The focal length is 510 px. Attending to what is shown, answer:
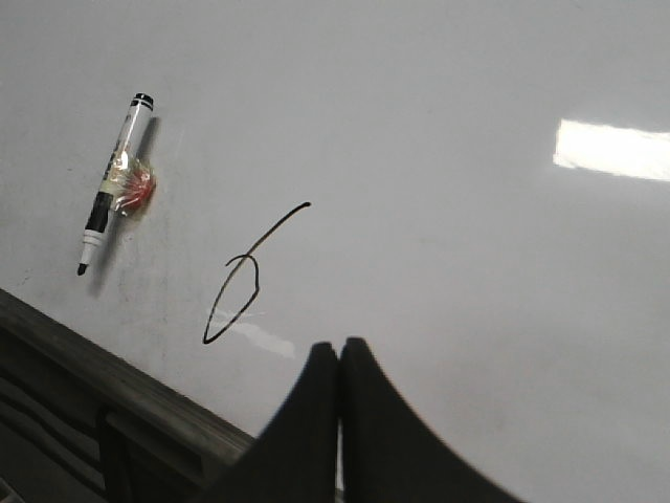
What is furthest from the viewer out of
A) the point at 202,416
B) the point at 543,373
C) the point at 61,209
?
the point at 61,209

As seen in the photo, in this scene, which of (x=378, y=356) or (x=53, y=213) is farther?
(x=53, y=213)

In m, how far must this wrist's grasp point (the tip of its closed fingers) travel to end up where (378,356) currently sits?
0.151

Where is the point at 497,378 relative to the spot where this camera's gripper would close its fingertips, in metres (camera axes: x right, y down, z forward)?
(0.072, 0.032, 0.120)

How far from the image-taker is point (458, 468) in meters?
0.068

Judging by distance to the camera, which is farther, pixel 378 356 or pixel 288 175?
pixel 288 175

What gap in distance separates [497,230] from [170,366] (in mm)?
212

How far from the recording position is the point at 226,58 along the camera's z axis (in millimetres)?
401

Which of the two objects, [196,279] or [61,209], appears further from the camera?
[61,209]

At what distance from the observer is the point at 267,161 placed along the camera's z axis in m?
0.340

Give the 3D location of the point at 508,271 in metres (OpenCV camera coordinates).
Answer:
(0.082, 0.015, 0.249)

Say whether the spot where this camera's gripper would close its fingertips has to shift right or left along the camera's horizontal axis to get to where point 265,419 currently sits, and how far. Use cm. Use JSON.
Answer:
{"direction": "left", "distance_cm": 4.1}

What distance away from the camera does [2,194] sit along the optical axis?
47.0cm

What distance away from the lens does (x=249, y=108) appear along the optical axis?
36.8 centimetres

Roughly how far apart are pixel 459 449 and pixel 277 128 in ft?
0.738

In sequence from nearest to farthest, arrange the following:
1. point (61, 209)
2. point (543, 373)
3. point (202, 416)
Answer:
point (543, 373)
point (202, 416)
point (61, 209)

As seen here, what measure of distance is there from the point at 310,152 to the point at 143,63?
8.59 inches

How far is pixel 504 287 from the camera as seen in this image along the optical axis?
0.247m

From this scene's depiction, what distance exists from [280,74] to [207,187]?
95mm

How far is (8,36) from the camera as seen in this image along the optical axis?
566mm

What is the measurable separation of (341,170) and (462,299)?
4.29 inches

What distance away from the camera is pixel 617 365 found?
219 mm

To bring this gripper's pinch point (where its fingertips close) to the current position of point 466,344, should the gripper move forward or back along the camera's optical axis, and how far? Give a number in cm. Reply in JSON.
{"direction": "forward", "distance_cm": 13.0}

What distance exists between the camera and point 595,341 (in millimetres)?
225

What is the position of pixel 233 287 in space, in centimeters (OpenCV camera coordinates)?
(-6.5, 2.9, 31.8)

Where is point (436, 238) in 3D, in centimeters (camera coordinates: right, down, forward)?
(5.1, -0.1, 27.0)

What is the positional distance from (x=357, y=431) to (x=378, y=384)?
1.4 centimetres
